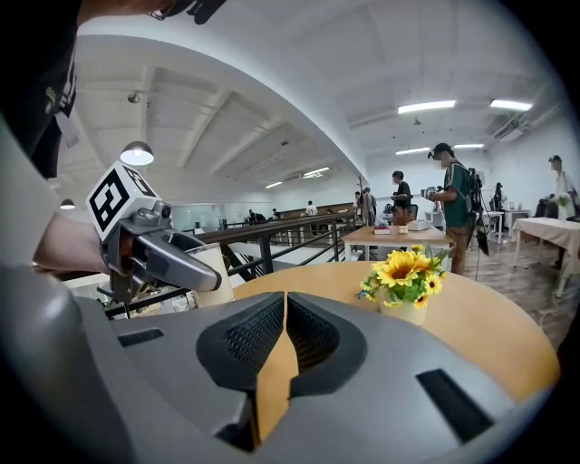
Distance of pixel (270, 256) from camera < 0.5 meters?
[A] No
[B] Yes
A

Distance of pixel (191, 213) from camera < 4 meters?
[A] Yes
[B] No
B

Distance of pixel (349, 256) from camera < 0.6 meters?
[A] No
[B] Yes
A

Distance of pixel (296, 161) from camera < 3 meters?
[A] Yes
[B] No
B

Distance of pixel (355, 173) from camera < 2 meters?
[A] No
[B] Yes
A

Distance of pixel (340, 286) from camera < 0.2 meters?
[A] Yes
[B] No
B

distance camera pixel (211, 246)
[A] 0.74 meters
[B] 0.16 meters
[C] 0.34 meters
B

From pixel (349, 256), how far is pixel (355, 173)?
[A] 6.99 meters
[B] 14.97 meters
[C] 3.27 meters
C

